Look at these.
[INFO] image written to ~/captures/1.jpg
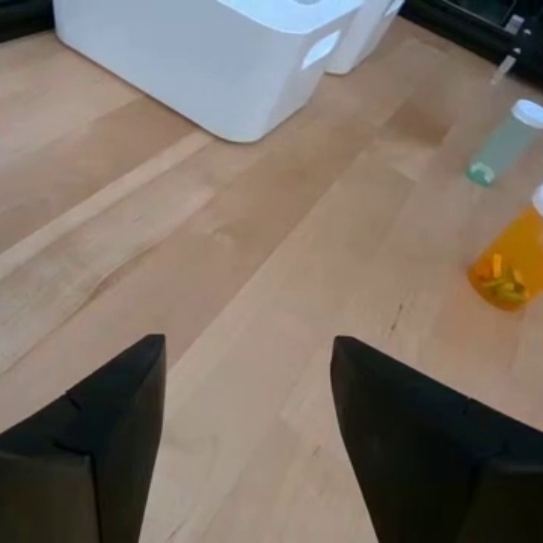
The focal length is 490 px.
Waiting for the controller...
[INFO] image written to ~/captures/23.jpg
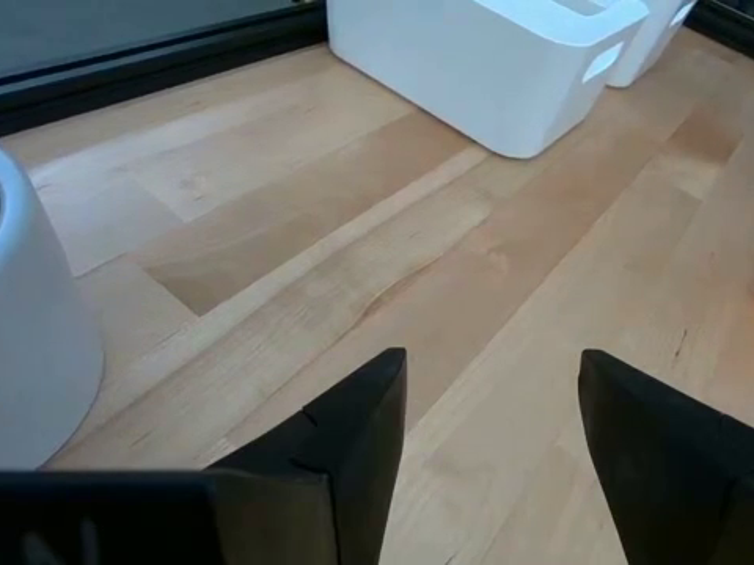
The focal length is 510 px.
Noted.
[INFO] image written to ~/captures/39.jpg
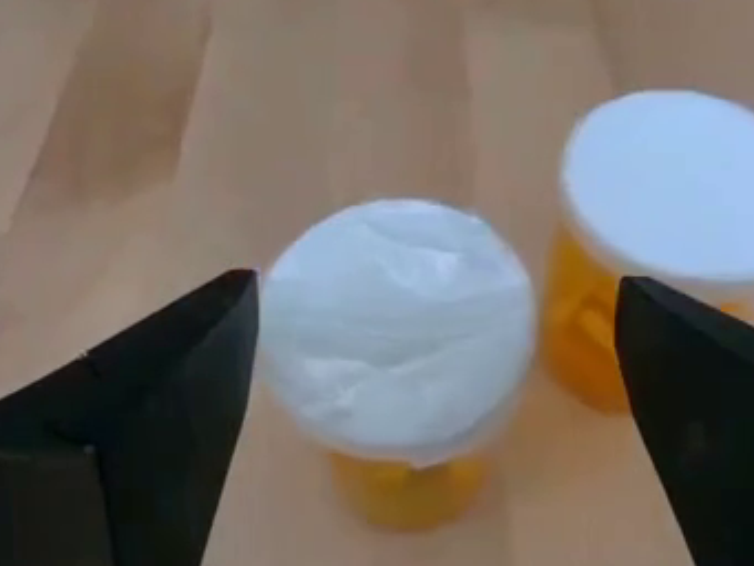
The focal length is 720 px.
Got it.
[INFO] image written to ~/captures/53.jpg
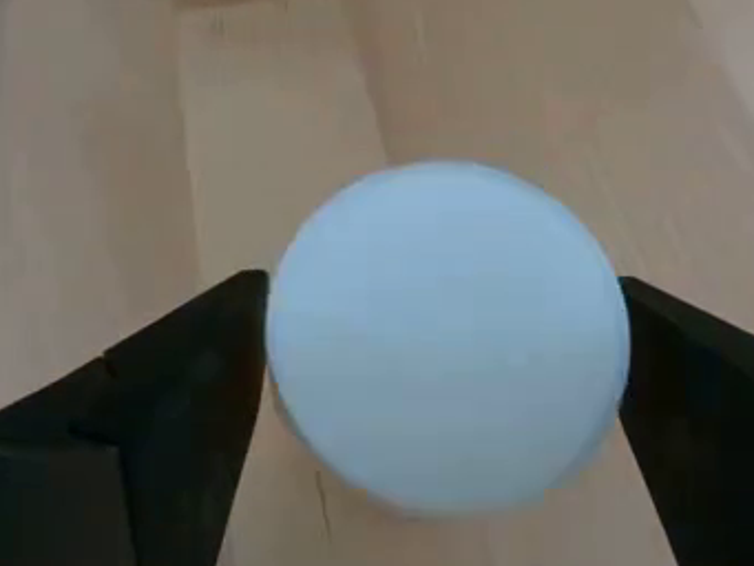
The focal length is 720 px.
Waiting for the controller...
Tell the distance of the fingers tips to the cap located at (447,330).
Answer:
About 2.7 cm.
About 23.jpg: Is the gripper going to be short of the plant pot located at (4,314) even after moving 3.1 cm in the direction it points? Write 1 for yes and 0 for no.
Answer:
0
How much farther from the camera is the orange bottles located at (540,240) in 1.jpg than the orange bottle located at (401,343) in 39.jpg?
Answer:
15.3 cm.
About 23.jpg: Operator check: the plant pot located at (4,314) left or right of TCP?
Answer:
Left.
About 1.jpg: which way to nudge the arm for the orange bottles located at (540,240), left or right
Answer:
Right.
